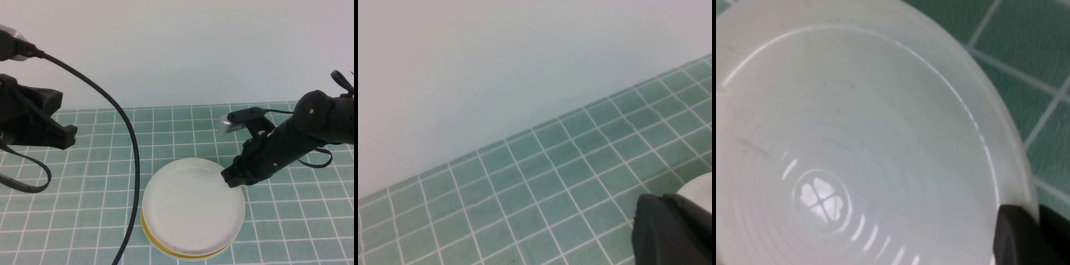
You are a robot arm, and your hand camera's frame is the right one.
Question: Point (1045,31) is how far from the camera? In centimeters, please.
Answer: Approximately 18.3 centimeters.

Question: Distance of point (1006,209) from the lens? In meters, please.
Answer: Approximately 0.108 meters.

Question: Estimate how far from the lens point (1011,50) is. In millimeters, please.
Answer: Approximately 188 millimeters.

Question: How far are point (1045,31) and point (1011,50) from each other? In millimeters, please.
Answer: Approximately 19 millimeters.

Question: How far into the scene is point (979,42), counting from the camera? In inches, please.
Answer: Approximately 7.6 inches.

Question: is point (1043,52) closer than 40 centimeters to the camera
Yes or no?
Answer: Yes.

